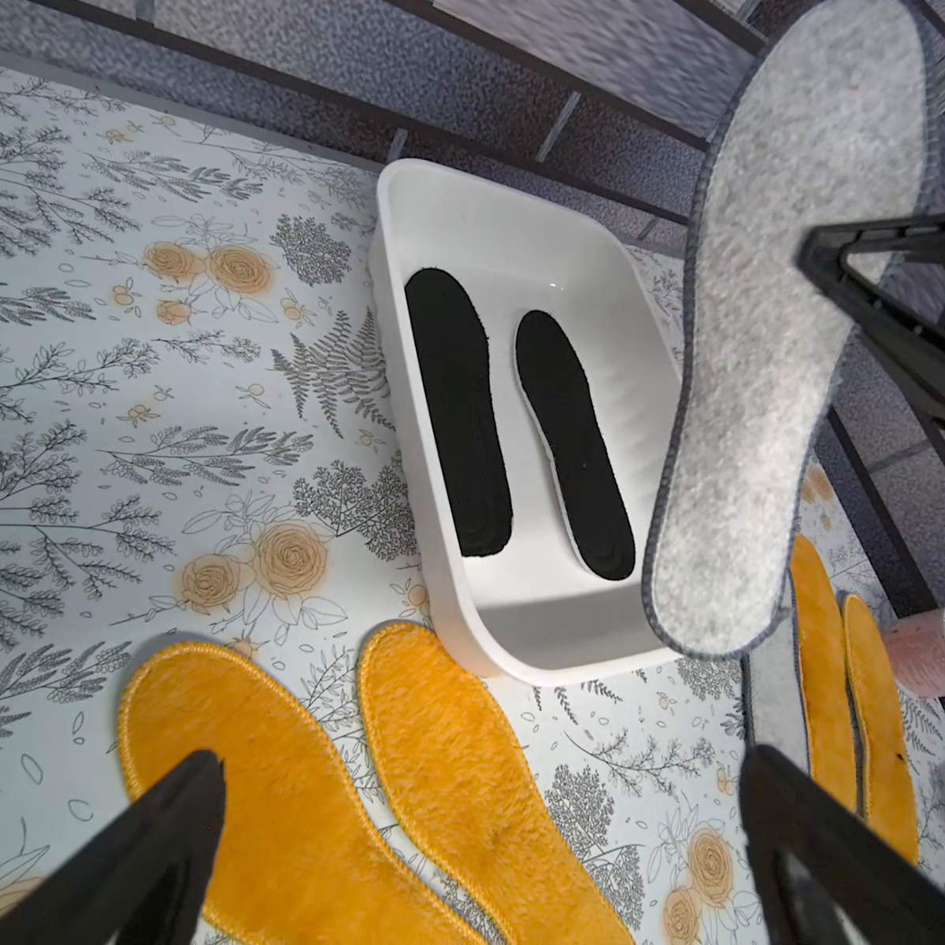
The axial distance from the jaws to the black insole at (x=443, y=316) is 36.1 cm.
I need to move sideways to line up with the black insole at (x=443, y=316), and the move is 2.4 cm to the left.
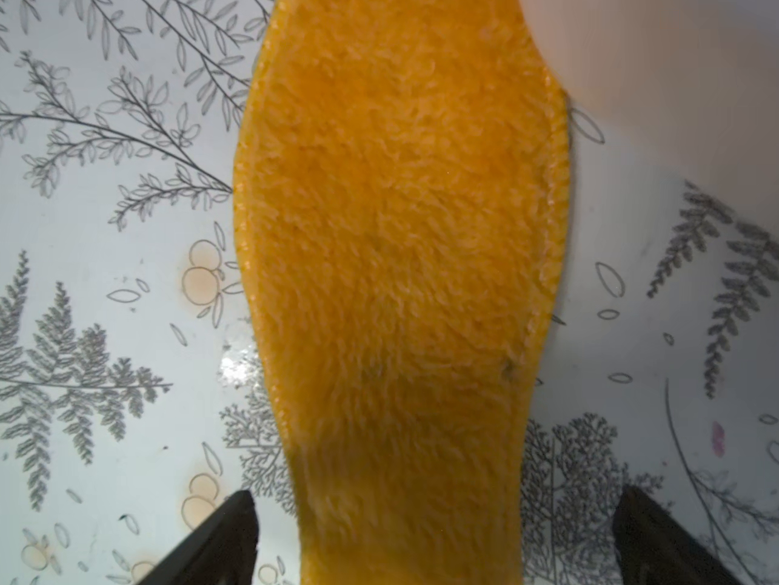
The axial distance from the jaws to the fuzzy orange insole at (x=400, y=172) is 3.4 cm.
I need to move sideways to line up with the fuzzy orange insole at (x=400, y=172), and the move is 0.8 cm to the left.
